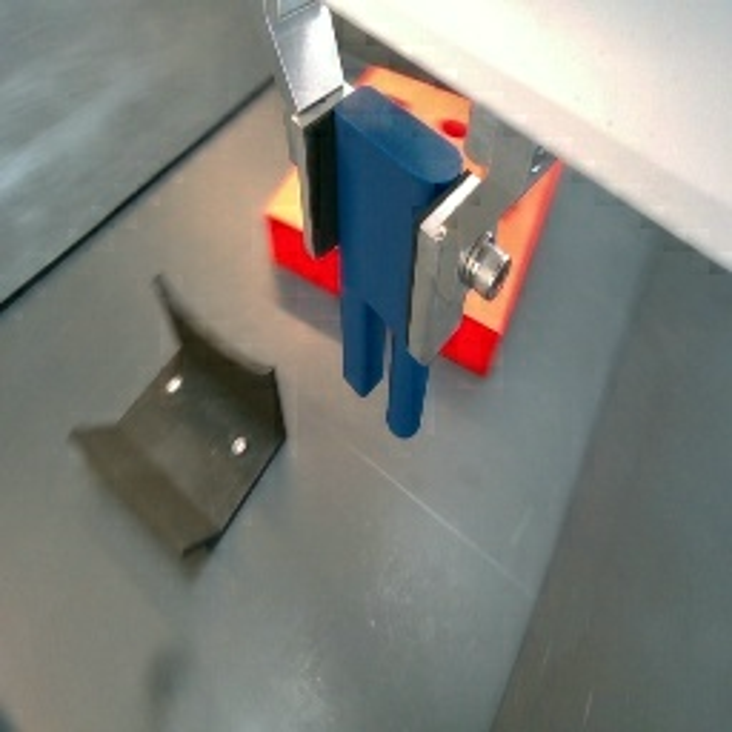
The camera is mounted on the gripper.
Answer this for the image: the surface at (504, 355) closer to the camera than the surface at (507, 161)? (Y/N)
N
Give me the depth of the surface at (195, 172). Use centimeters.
52.1
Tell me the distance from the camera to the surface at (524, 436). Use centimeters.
37.1
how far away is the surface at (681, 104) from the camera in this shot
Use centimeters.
6.1
